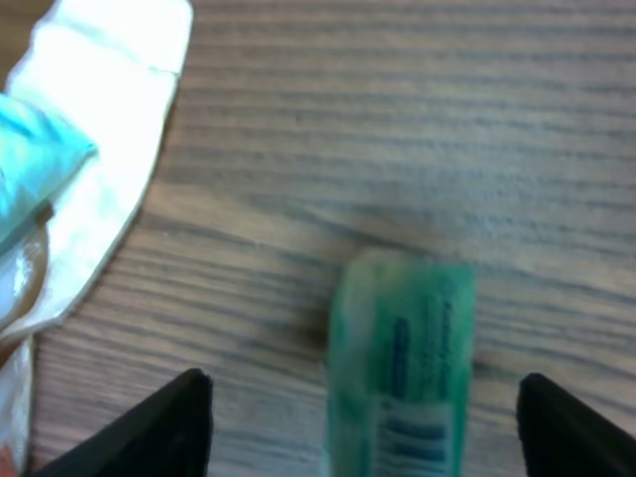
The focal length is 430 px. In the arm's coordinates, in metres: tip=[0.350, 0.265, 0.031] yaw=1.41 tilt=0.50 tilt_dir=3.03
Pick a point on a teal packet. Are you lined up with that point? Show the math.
Teal packet: pixel (402, 316)
Spot straight below the gripper: (375, 394)
Offset right in the image: about 0.005 m
Offset up in the image: about 0.019 m
Image right, in the arm's axes = (cos(yaw), sin(yaw)) = (cos(1.41), sin(1.41)) = (0.160, 0.987)
Image up, in the arm's axes = (-sin(yaw), cos(yaw)) = (-0.987, 0.160)
Move = offset right * image right + offset up * image up = 0.005 * (0.160, 0.987) + 0.019 * (-0.987, 0.160) = (-0.018, 0.008) m
Target = tip + move = (0.350, 0.265) + (-0.018, 0.008) = (0.332, 0.273) m
Length of the move = sqrt((-0.018)^2 + 0.008^2) = 0.01970 m
Lined up (within 0.02 m)? 0.01970 < 0.02, so yes
